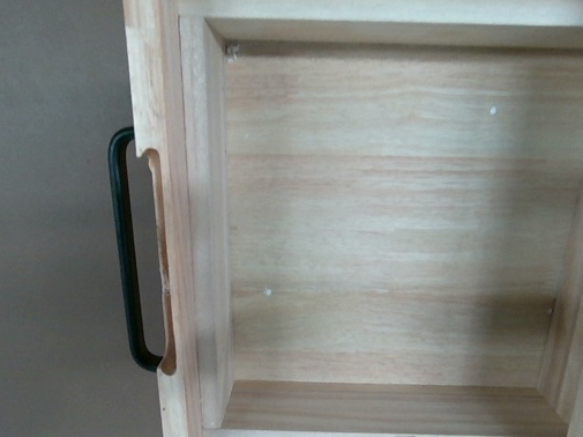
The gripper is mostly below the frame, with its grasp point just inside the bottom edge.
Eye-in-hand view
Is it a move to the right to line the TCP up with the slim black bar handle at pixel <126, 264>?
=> No.
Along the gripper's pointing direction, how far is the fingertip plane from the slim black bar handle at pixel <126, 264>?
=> About 14.3 cm along the axis.
